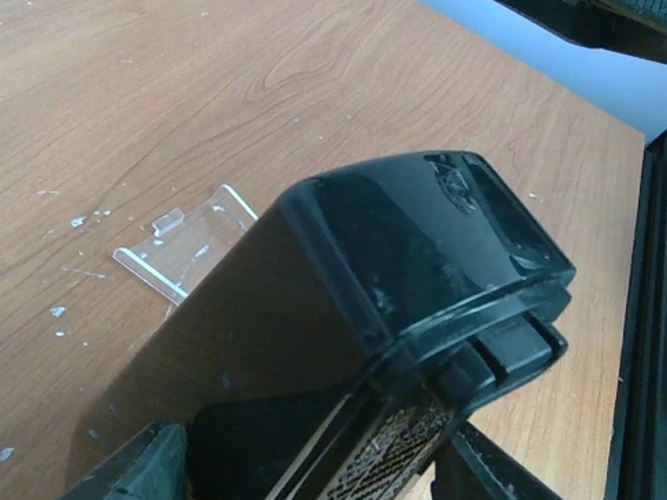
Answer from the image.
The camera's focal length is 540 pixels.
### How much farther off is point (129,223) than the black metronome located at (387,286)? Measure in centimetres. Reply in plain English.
Point (129,223) is 23 cm farther back.

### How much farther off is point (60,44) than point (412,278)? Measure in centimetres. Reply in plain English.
Point (60,44) is 30 cm farther back.

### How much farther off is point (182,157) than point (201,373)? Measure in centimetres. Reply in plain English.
Point (182,157) is 25 cm farther back.

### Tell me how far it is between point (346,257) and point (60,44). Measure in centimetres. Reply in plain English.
Best guess: 38 cm.

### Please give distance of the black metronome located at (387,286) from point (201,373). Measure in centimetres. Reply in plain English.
Estimated: 4 cm.

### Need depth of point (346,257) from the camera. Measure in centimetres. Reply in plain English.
About 6 cm.

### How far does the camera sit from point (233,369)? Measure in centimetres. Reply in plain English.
Close to 8 cm.

